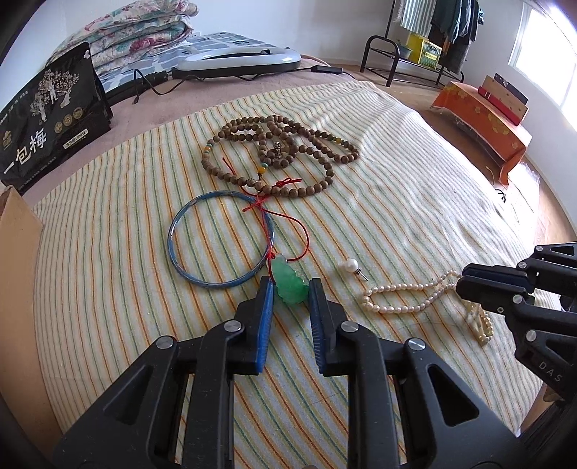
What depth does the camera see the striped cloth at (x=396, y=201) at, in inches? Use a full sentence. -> In camera coordinates, the striped cloth at (x=396, y=201) has a depth of 7 in.
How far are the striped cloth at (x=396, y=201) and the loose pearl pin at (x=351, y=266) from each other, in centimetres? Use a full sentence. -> Taking depth into account, the striped cloth at (x=396, y=201) and the loose pearl pin at (x=351, y=266) are 8 cm apart.
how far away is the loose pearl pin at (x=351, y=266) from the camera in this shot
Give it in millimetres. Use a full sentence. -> The range from the camera to the loose pearl pin at (x=351, y=266) is 132 mm.
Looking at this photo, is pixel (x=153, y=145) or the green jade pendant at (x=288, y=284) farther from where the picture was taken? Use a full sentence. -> Checking pixel (x=153, y=145) against the green jade pendant at (x=288, y=284), the farther from the camera turns out to be pixel (x=153, y=145).
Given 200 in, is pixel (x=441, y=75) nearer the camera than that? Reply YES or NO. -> YES.
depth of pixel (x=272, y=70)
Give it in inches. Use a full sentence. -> From where the picture was taken, pixel (x=272, y=70) is about 12 in away.
